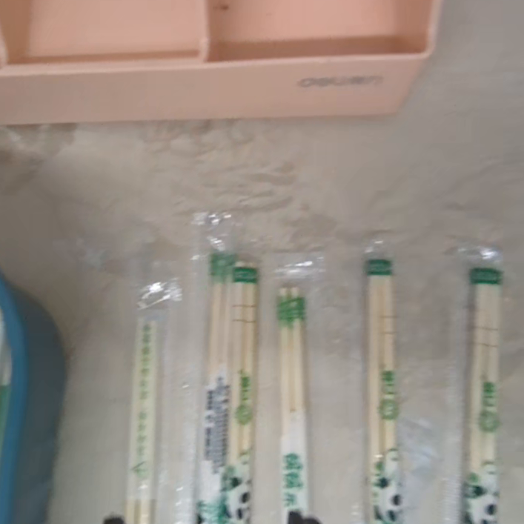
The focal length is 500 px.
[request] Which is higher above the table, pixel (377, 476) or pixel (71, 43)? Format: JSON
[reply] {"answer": "pixel (71, 43)"}
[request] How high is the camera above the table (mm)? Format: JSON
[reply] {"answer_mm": 223}
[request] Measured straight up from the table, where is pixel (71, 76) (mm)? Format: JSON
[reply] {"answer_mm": 46}
